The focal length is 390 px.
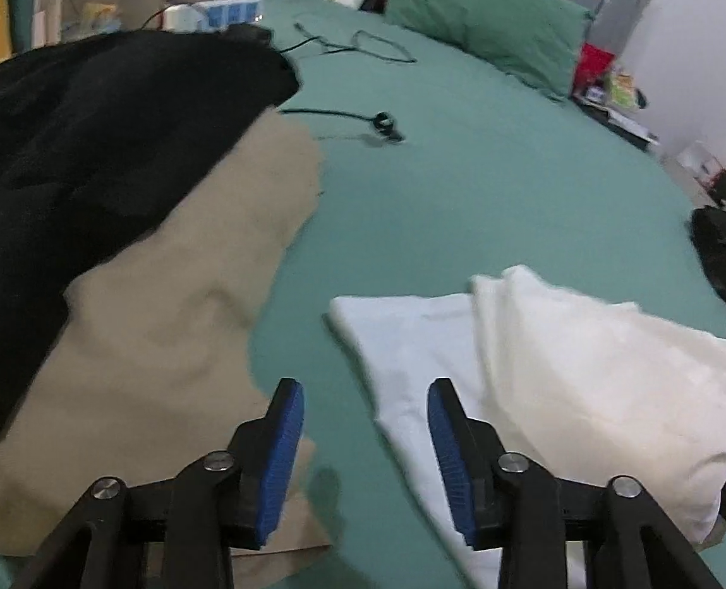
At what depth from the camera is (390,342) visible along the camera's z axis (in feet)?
0.686

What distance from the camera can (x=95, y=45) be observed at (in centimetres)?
18.8

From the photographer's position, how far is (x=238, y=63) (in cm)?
20.2

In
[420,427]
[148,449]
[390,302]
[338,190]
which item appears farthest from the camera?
[338,190]

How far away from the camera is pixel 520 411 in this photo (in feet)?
0.636

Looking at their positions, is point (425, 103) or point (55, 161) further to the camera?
point (425, 103)

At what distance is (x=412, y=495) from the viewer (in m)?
0.165

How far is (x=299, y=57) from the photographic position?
49.7 centimetres

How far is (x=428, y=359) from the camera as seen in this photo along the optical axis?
8.29 inches

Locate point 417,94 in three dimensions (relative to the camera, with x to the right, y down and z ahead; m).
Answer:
(0.081, -0.299, 0.525)

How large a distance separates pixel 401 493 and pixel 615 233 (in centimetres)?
46.9

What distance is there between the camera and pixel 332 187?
298 mm

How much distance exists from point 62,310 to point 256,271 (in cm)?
10.1

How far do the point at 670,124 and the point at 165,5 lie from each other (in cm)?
260.6

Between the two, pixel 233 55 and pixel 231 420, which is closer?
pixel 231 420

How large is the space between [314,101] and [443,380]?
384 millimetres

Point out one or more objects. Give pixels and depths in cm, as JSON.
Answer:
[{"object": "bed", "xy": [495, 177], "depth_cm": 41.6}]

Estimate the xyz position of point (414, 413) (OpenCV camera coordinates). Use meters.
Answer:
(0.025, 0.059, 0.184)
